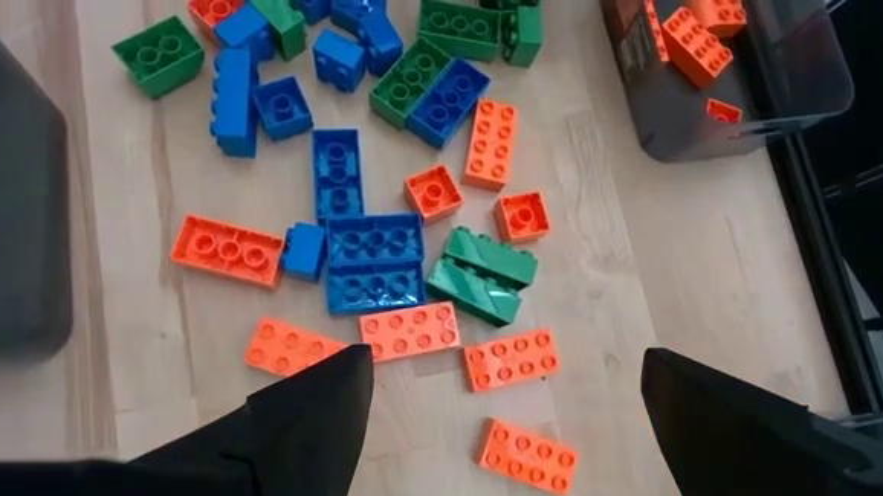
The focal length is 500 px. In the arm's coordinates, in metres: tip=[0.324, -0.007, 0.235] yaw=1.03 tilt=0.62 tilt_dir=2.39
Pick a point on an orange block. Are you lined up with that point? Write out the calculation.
Orange block: pixel (222, 249)
Going straight down, the gripper lands at: (432, 386)
Error right in the image ≈ -0.136 m
Error up in the image ≈ 0.081 m
Image right, in the arm's axes = (cos(yaw), sin(yaw)) = (cos(1.03), sin(1.03)) = (0.515, 0.857)
Image up, in the arm's axes = (-sin(yaw), cos(yaw)) = (-0.857, 0.515)
Move = error right · image right + error up · image up = -0.136 · (0.515, 0.857) + 0.081 · (-0.857, 0.515) = (-0.139, -0.075) m
Goal = tip + move = (0.324, -0.007) + (-0.139, -0.075) = (0.185, -0.082) m
Distance to move = √((-0.139)² + (-0.075)²) = 0.158 m
Lined up (within 0.02 m)? 0.158 ≥ 0.02, so no
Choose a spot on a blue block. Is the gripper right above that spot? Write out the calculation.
Blue block: pixel (442, 112)
Going straight down, the gripper lands at: (432, 386)
Error right in the image ≈ 0.001 m
Error up in the image ≈ 0.196 m
Image right, in the arm's axes = (cos(yaw), sin(yaw)) = (cos(1.03), sin(1.03)) = (0.515, 0.857)
Image up, in the arm's axes = (-sin(yaw), cos(yaw)) = (-0.857, 0.515)
Move = error right · image right + error up · image up = 0.001 · (0.515, 0.857) + 0.196 · (-0.857, 0.515) = (-0.167, 0.102) m
Goal = tip + move = (0.324, -0.007) + (-0.167, 0.102) = (0.157, 0.095) m
Distance to move = √((-0.167)² + 0.102²) = 0.196 m
Lined up (within 0.02 m)? 0.196 ≥ 0.02, so no
